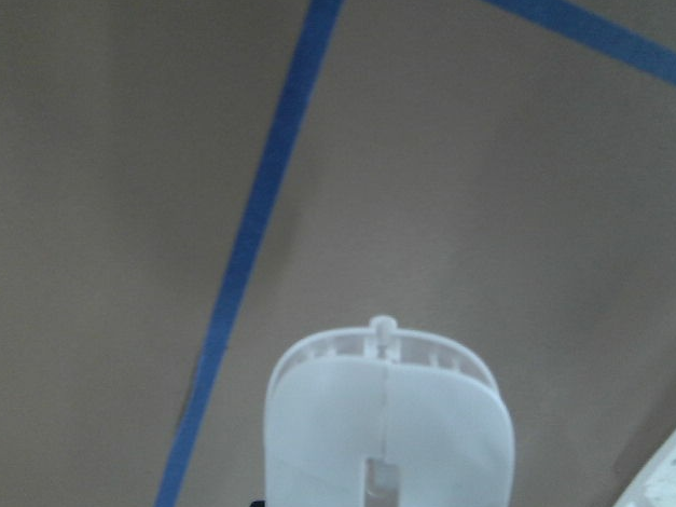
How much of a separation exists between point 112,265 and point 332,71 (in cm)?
11.1

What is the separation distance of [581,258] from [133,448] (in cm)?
22.1

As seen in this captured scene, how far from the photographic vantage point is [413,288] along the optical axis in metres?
0.216

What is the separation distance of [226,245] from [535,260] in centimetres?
13.0

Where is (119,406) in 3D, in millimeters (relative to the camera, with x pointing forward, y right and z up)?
(222, -97, -68)

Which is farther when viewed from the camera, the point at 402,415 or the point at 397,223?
the point at 397,223

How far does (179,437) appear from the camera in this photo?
0.234 metres

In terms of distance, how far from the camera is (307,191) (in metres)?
0.191

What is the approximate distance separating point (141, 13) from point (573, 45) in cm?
14.8

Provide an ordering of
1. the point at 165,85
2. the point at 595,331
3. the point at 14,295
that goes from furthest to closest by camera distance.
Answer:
the point at 595,331
the point at 14,295
the point at 165,85

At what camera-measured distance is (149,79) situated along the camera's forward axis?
167 millimetres

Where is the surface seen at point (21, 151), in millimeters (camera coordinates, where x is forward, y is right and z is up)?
(172, -109, 35)

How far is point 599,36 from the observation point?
0.590 ft

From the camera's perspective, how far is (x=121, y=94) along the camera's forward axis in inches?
6.76

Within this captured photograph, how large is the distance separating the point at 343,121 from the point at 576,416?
0.634 ft

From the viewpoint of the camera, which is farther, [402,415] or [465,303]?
[465,303]

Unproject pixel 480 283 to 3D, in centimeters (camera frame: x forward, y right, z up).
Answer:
(21.8, 6.2, -1.3)

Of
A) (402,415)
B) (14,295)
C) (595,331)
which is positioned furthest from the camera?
(595,331)

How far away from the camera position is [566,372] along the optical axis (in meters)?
0.244

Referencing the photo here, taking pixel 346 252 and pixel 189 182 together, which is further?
pixel 346 252

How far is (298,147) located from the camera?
0.604ft

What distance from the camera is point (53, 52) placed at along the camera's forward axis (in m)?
0.160

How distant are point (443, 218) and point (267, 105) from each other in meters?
0.081
